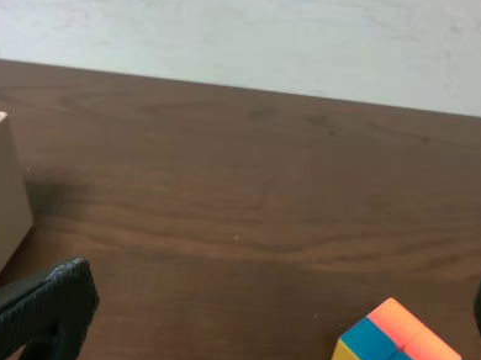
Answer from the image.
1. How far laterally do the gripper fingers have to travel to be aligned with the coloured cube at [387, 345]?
5.9 centimeters right
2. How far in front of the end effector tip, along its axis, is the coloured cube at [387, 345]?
8.1 centimeters
